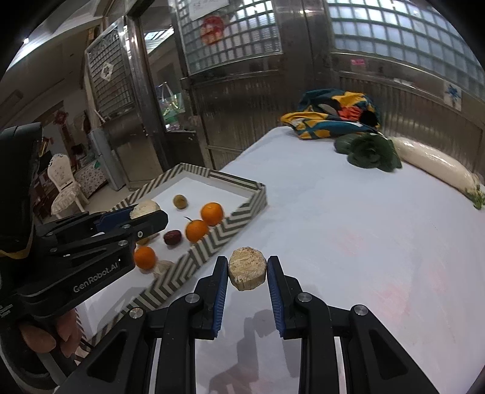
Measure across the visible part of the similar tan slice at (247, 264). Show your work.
Actual size ~ 2.9 cm
Opposite edges: (247, 246), (247, 290)
Size in the image = 290 - 246 = 44 px
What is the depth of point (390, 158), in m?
0.304
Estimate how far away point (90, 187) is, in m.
2.359
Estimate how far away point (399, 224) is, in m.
0.211
